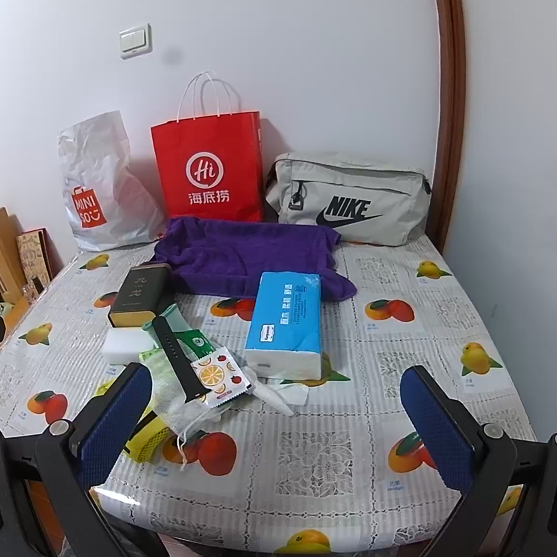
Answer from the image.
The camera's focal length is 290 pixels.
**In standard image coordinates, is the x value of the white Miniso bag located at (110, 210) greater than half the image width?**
no

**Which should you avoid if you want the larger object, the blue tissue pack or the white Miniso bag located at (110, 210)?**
the blue tissue pack

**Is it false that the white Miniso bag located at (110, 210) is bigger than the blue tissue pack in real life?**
no

